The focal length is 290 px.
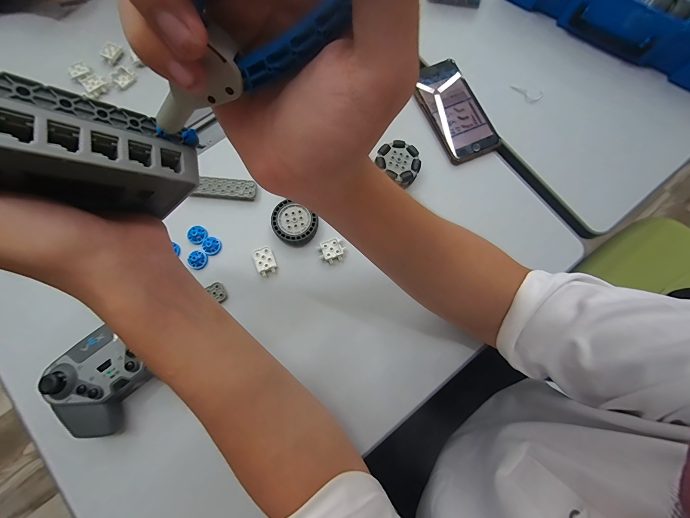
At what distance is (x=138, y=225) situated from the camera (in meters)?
0.175

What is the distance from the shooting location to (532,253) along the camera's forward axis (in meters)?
0.419

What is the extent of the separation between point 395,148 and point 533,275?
234 millimetres

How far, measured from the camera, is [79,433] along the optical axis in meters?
0.313

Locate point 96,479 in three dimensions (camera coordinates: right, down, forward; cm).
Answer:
(-29.4, 26.2, 34.6)

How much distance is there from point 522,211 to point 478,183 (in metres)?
0.073

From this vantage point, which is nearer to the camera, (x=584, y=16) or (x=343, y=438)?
(x=343, y=438)

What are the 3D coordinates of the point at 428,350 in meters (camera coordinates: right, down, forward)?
(0.105, 0.116, 0.370)

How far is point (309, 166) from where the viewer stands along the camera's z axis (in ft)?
0.438

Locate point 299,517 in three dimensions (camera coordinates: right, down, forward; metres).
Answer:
(-0.037, 0.206, 0.233)

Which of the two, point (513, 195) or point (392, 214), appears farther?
point (513, 195)

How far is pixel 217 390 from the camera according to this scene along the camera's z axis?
0.203 metres

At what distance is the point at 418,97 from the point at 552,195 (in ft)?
0.793

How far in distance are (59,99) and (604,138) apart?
0.640 m

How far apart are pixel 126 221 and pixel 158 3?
11.9 centimetres

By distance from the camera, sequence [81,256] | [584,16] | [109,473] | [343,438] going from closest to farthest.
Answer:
[81,256] < [343,438] < [109,473] < [584,16]

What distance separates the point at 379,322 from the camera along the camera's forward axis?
14.94 inches

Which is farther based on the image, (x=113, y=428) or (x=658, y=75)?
(x=658, y=75)

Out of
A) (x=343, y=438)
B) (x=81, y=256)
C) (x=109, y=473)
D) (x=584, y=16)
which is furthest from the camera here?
(x=584, y=16)

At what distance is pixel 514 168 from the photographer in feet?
1.390

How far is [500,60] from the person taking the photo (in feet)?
1.521

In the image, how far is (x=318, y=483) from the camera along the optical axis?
0.243 meters

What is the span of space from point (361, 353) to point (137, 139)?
314mm
